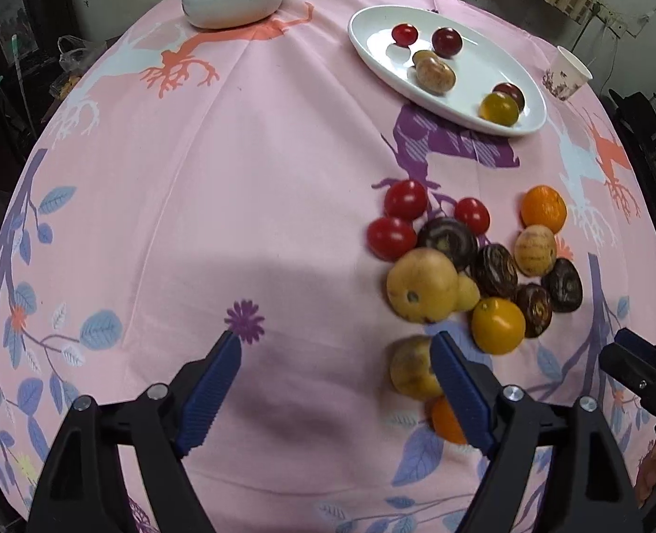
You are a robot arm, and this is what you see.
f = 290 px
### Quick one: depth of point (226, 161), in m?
That's 0.200 metres.

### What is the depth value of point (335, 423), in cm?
About 15.8 centimetres.

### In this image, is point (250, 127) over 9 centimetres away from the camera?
yes

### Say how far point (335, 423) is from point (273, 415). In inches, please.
Around 1.5 inches.

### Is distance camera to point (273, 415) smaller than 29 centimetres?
yes

